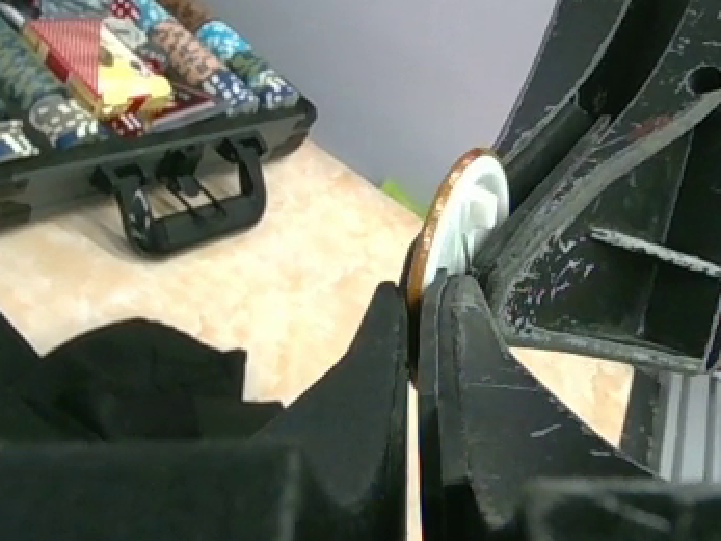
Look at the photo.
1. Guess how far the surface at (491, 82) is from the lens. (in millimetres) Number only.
802
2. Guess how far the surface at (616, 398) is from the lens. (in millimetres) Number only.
778
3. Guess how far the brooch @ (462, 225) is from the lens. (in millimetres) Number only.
160
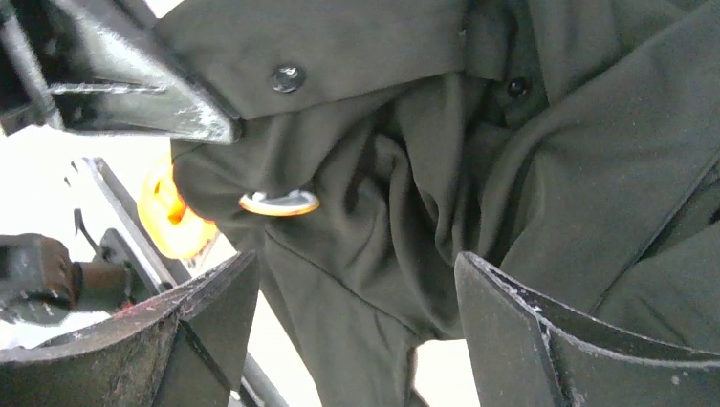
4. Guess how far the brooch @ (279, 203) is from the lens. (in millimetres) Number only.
220
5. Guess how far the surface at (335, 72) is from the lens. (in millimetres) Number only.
183
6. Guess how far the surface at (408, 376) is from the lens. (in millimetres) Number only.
290
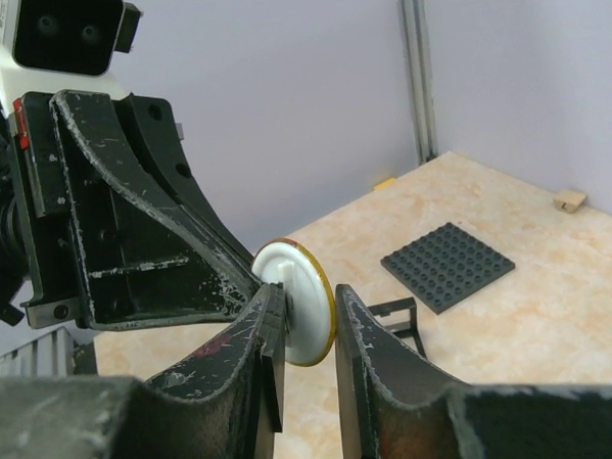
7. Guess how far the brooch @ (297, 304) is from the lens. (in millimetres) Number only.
140
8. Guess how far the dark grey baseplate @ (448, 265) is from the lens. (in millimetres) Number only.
588
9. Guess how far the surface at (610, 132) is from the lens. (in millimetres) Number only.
548
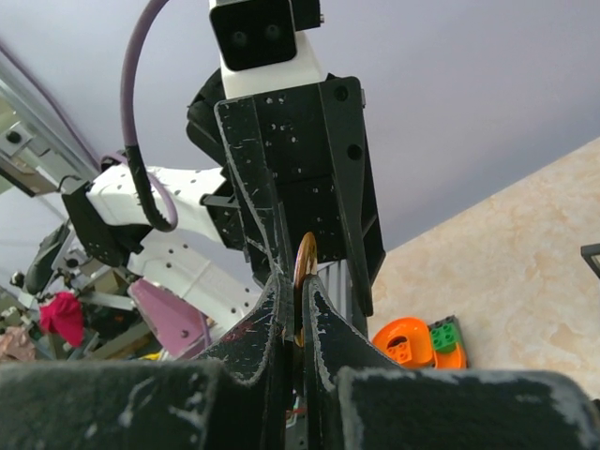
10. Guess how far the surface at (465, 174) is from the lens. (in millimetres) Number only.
745
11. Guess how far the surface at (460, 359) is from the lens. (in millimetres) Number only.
458
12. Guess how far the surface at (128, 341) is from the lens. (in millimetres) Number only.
2897
